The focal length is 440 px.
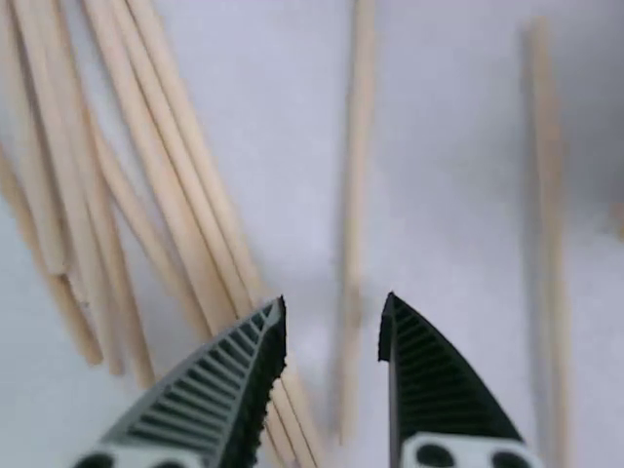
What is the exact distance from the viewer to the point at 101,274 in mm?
143

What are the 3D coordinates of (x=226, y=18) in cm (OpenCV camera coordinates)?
(-2.2, -5.6, 11.4)

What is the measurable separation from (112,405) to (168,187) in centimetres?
8.9

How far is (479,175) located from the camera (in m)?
0.12

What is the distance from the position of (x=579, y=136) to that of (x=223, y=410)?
11.1 centimetres

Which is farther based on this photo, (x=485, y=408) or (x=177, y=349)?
(x=177, y=349)

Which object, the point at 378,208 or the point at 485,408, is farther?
the point at 378,208

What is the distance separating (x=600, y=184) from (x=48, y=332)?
0.18m

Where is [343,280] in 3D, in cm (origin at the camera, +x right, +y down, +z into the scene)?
(0.9, 1.4, 13.7)

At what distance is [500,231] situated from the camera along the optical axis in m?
0.13

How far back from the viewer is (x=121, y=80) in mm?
120

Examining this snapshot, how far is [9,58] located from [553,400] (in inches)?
7.64

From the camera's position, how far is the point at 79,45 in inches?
4.72

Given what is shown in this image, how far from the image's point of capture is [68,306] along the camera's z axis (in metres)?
0.15

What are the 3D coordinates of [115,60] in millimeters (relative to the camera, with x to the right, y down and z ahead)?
(-53, -47, 119)

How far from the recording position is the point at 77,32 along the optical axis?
0.390 ft

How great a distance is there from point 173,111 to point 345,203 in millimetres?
55

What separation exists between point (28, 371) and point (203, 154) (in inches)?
4.26

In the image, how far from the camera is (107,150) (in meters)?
0.13

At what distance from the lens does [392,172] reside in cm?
12.4

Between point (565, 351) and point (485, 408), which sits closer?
point (485, 408)
